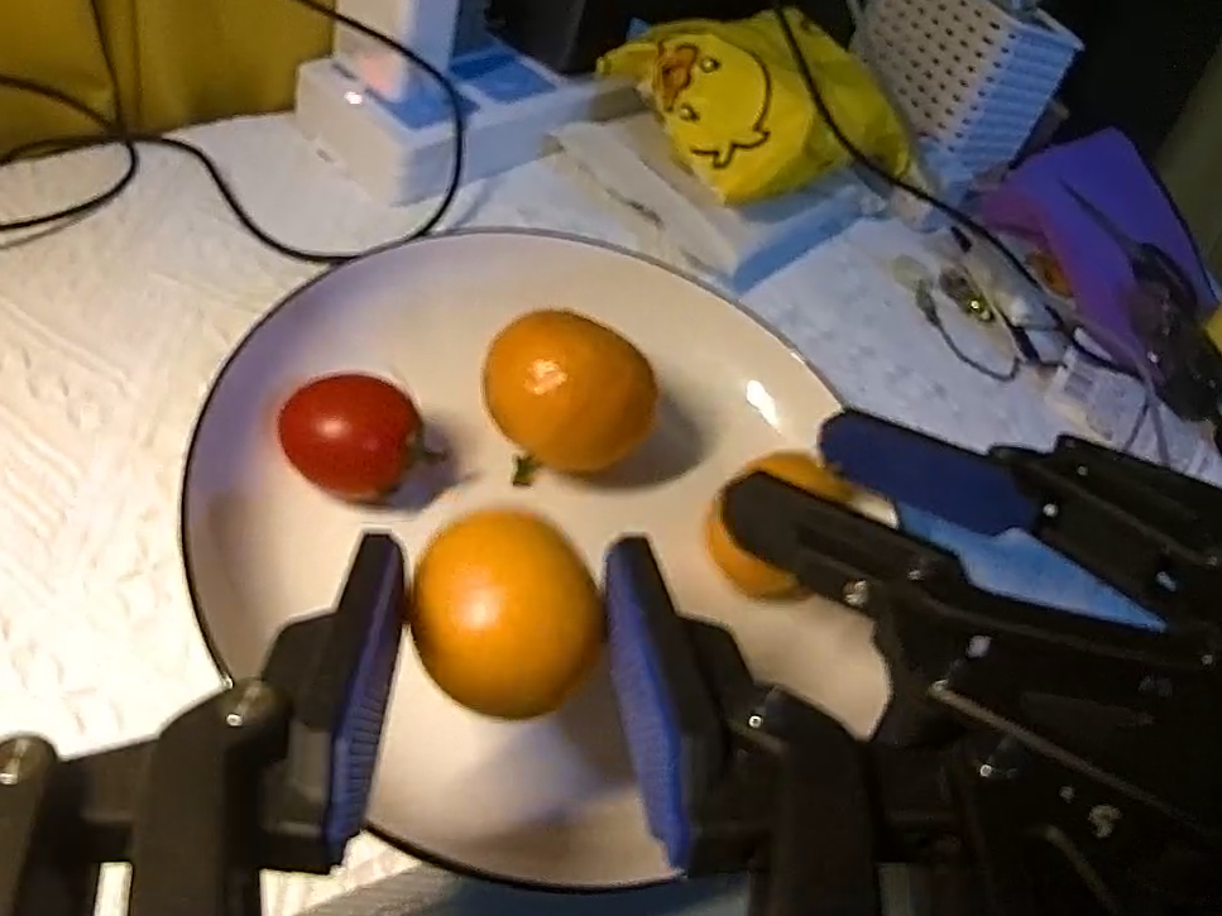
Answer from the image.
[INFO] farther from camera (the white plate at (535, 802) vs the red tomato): The red tomato.
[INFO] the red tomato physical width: 3 cm.
